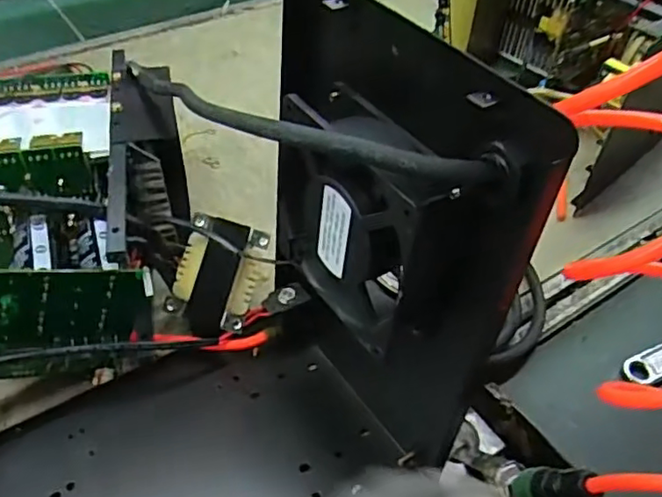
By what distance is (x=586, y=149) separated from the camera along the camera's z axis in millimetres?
735

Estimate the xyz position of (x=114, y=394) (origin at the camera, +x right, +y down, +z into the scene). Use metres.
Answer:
(-0.168, 0.114, 0.479)

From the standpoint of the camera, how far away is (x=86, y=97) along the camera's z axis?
547 mm

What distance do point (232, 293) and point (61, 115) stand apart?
8.46 inches

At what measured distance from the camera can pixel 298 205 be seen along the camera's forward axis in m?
0.383

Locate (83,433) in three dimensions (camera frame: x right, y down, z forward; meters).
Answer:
(-0.182, 0.136, 0.453)

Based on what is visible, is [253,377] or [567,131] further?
[253,377]

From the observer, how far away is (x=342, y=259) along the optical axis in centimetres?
35.7

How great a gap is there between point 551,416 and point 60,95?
49.5 centimetres

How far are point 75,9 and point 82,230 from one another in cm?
60.7

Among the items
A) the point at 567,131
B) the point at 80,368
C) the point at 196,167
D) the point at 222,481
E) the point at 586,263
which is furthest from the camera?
the point at 196,167

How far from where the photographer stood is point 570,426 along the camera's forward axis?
471 millimetres

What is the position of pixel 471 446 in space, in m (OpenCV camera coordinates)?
(0.111, 0.156, 0.485)

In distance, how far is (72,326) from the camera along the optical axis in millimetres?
440

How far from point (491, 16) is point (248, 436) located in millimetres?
573

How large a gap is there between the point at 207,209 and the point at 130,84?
146mm

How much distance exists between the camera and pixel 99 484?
1.407 ft

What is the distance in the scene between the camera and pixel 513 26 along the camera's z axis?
2.538ft

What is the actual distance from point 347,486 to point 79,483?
18.6 cm

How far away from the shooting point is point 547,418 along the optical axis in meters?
0.479

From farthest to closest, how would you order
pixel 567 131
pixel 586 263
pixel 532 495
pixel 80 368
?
pixel 80 368, pixel 532 495, pixel 586 263, pixel 567 131

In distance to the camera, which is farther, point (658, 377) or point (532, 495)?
point (658, 377)

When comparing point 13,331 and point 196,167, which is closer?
point 13,331
